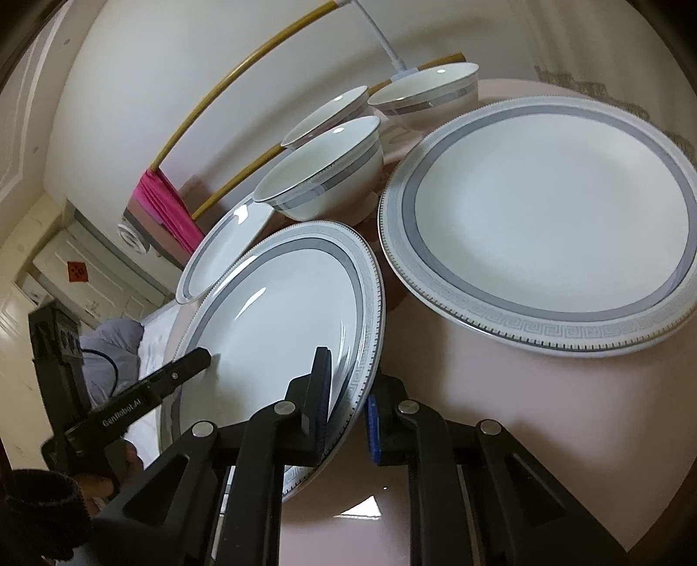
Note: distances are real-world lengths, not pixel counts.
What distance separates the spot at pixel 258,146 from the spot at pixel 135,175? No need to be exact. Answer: 121 cm.
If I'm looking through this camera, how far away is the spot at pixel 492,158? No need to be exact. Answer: 15 cm.
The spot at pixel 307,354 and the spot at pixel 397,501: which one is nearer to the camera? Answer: The spot at pixel 397,501.
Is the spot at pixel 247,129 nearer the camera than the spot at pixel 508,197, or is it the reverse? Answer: The spot at pixel 508,197.
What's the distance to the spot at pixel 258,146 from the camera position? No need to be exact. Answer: 147 cm.
